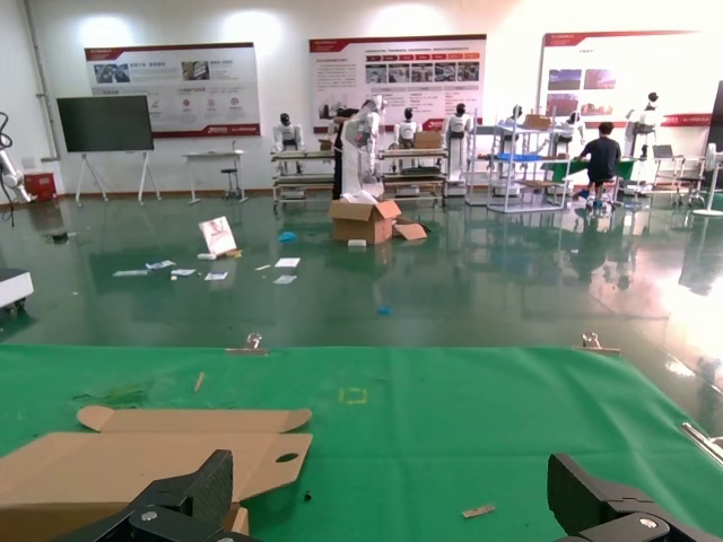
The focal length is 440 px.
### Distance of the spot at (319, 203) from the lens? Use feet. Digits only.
22.2

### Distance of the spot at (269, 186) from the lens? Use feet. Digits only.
23.8

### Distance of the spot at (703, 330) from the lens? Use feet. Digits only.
9.5

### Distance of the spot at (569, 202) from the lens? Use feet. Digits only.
22.7

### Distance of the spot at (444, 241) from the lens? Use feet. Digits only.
15.6

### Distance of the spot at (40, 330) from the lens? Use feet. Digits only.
8.6

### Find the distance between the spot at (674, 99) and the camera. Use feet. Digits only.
21.2

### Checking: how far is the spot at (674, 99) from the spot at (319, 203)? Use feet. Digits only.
18.0

